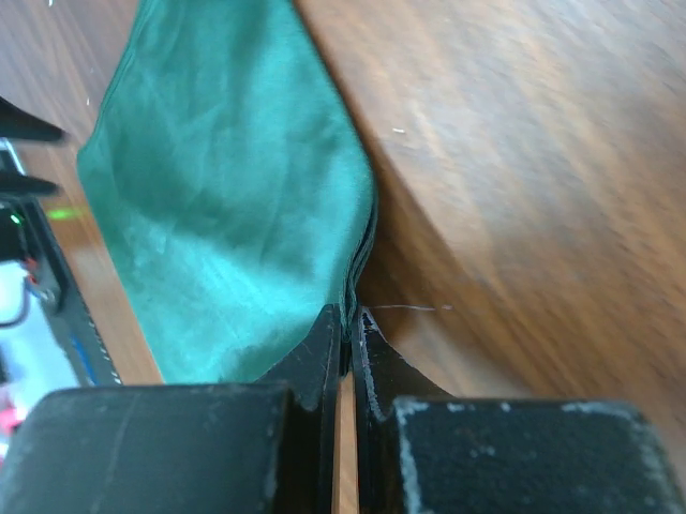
How much distance separates the camera from pixel 625,202? A rough figure will do. Say it as you would aloud. -> eleven centimetres
Pixel 549,363 and pixel 44,77: which one is nearer to the camera? -> pixel 549,363
Which is nearest the camera out of pixel 485,63 and pixel 433,213? -> pixel 485,63
Please tell me whether pixel 393,214 or pixel 207,213 is farther from the camera. -> pixel 207,213
